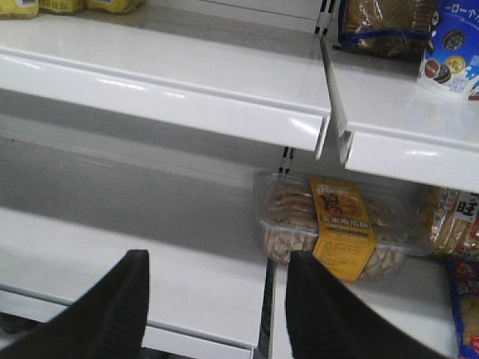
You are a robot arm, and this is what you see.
Input: wrist cam says up or down from the tool axis for the shelf lip at 253,91?
Output: up
Input: How much lateral travel brings the tool tip in line with the shelf lip at 253,91, in cm?
Output: 2.8 centimetres to the right
